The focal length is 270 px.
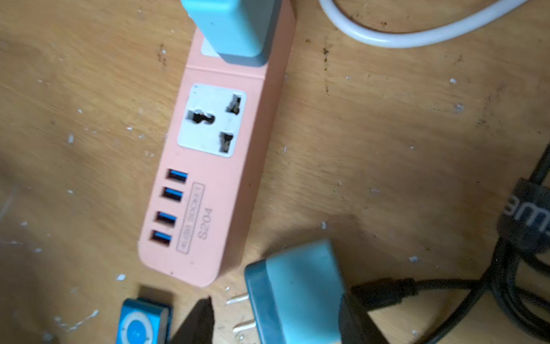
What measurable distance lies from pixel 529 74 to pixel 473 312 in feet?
0.371

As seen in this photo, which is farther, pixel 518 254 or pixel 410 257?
pixel 410 257

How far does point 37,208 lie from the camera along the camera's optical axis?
20.4 centimetres

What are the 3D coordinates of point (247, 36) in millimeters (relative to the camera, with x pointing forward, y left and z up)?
(115, 12, 55)

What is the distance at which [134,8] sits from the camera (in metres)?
0.203

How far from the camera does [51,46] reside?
22.0 cm

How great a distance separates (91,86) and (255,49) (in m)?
0.156

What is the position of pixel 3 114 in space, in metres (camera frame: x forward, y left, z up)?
(0.225, 0.234, 0.046)

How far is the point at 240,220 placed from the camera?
5.77 inches

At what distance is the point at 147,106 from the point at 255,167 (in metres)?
0.099

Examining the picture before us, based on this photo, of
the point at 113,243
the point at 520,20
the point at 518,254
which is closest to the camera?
the point at 518,254

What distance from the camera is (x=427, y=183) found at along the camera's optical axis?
143mm

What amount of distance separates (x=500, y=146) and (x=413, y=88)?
49 mm

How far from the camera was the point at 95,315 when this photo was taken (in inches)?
7.17

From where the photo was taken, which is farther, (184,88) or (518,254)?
(184,88)

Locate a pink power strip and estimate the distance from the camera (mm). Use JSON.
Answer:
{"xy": [224, 185], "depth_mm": 137}

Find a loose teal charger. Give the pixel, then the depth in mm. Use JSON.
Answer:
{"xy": [296, 295], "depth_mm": 126}

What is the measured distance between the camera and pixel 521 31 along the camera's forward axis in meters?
0.140

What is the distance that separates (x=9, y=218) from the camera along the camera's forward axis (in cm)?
21.0
